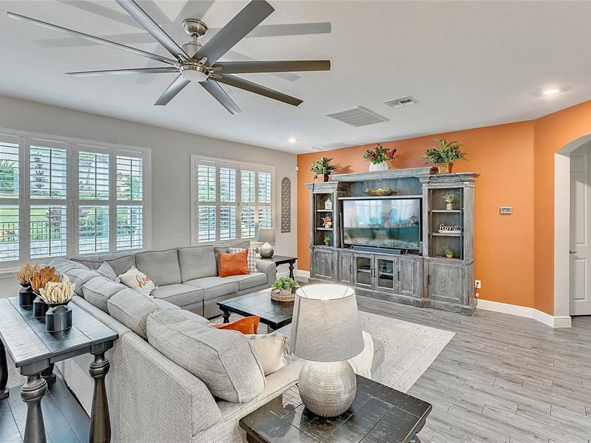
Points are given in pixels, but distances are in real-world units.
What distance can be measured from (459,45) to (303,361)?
2.54m

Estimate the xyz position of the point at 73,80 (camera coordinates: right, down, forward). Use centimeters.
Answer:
(-218, -139, 314)

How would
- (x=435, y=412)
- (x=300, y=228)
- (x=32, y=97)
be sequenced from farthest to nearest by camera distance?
1. (x=300, y=228)
2. (x=32, y=97)
3. (x=435, y=412)

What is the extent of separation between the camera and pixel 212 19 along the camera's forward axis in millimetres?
2102

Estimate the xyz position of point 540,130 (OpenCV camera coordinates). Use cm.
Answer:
(333, -123, 407)

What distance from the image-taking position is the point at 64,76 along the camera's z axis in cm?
307

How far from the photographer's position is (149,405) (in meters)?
1.50

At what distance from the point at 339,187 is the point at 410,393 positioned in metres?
4.11

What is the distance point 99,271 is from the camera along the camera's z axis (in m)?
3.42

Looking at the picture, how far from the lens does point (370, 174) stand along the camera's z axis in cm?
551

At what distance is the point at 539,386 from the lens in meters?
2.60

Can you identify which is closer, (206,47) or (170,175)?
(206,47)

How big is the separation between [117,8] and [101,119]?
2.77 m

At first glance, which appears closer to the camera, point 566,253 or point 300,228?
point 566,253

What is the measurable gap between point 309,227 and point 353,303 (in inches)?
212

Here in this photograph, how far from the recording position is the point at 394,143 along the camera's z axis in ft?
18.5

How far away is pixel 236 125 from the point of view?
4.70 meters

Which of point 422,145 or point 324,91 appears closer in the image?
point 324,91

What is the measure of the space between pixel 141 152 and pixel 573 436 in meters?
5.56

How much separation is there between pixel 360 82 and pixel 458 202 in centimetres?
283

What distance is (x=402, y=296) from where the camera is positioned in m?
5.01

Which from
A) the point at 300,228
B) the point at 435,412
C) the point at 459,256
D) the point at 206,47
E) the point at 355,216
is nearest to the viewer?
the point at 206,47

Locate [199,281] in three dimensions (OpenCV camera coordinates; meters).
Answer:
(-1.34, 0.85, 4.45)
